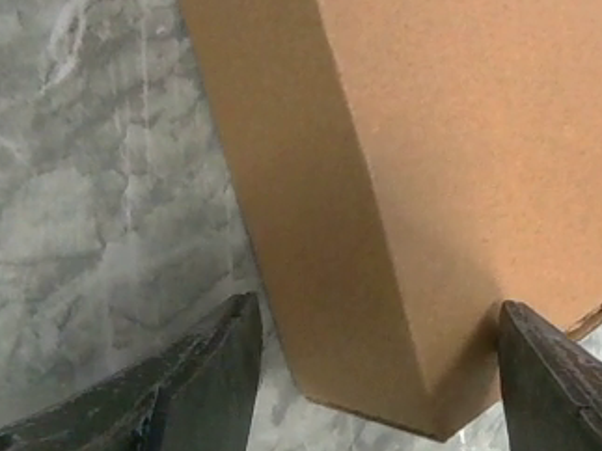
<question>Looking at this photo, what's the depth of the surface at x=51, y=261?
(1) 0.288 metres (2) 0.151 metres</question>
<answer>2</answer>
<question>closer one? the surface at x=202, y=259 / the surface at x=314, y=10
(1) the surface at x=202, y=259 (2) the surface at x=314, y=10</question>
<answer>2</answer>
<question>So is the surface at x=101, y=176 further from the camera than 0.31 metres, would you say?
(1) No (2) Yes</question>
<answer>1</answer>
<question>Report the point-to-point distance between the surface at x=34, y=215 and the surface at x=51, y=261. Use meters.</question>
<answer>0.010 metres</answer>
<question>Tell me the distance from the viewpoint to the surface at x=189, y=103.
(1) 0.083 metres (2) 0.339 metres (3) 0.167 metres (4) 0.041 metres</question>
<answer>3</answer>
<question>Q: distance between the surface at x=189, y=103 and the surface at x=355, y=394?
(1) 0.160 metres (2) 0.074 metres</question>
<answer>2</answer>
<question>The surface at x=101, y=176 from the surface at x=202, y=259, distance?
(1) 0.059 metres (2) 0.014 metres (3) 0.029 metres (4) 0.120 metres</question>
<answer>3</answer>
